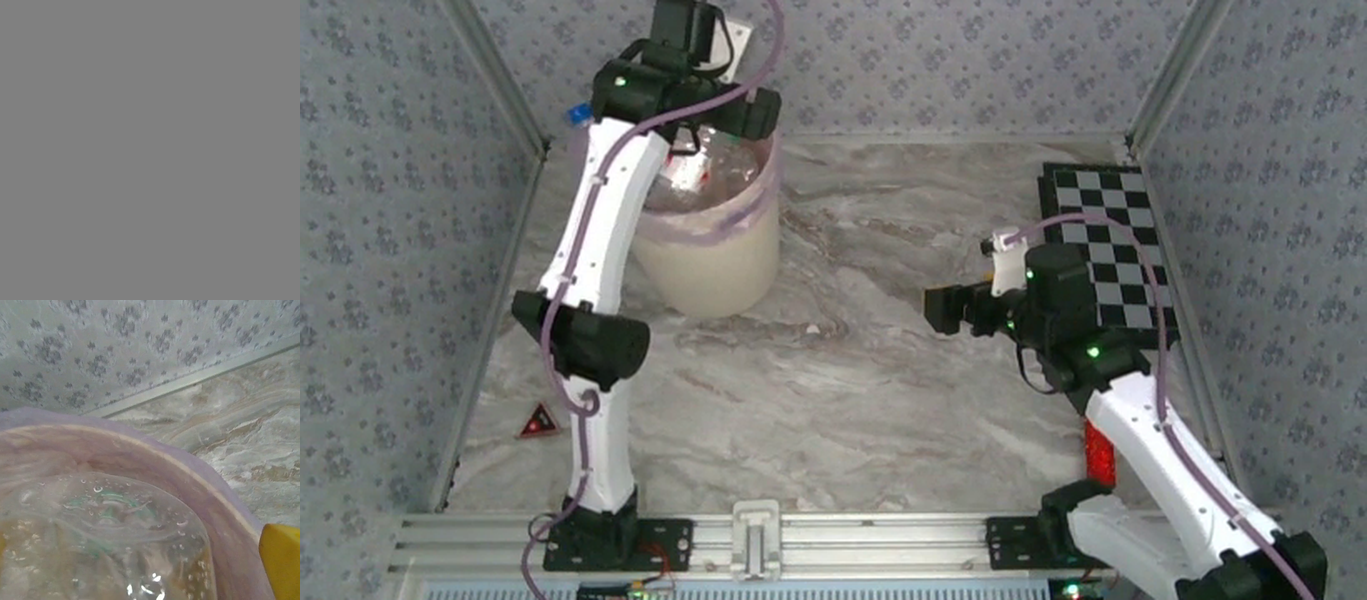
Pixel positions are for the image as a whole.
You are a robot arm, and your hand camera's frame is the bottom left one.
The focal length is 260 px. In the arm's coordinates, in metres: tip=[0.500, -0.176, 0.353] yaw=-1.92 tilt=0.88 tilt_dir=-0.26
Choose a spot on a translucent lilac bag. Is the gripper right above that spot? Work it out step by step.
Translucent lilac bag: at (202, 484)
Going straight down, the gripper lands at: (154, 555)
Error right in the picture ≈ 0.033 m
Error up in the picture ≈ 0.028 m
Picture right, in the arm's axes = (cos(yaw), sin(yaw)) = (cos(-1.92), sin(-1.92)) = (-0.342, -0.940)
Picture up, in the arm's axes = (-sin(yaw), cos(yaw)) = (0.940, -0.342)
Move = error right · picture right + error up · picture up = 0.033 · (-0.342, -0.940) + 0.028 · (0.940, -0.342) = (0.015, -0.041) m
Target = tip + move = (0.500, -0.176) + (0.015, -0.041) = (0.515, -0.217) m
Distance to move = √(0.015² + (-0.041)²) = 0.044 m
Lined up (within 0.02 m)? 0.044 ≥ 0.02, so no
